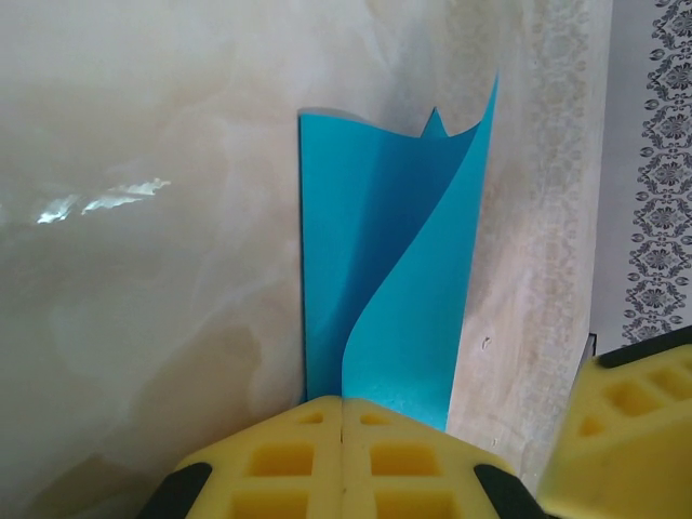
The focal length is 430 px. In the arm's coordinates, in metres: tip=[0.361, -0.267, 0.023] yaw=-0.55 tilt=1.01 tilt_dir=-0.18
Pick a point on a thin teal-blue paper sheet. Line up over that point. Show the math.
Thin teal-blue paper sheet: at (390, 204)
Going straight down, the gripper lands at: (313, 408)
Offset right in the image ≈ 0.026 m
Offset up in the image ≈ 0.046 m
Image right, in the arm's axes = (cos(yaw), sin(yaw)) = (cos(-0.55), sin(-0.55)) = (0.853, -0.523)
Image up, in the arm's axes = (-sin(yaw), cos(yaw)) = (0.523, 0.853)
Move = offset right × image right + offset up × image up = 0.026 × (0.853, -0.523) + 0.046 × (0.523, 0.853) = (0.046, 0.026) m
Goal = tip + move = (0.361, -0.267) + (0.046, 0.026) = (0.407, -0.241) m
Length of the move = √(0.046² + 0.026²) = 0.053 m
Already lined up (within 0.02 m)? 0.053 ≥ 0.02, so no
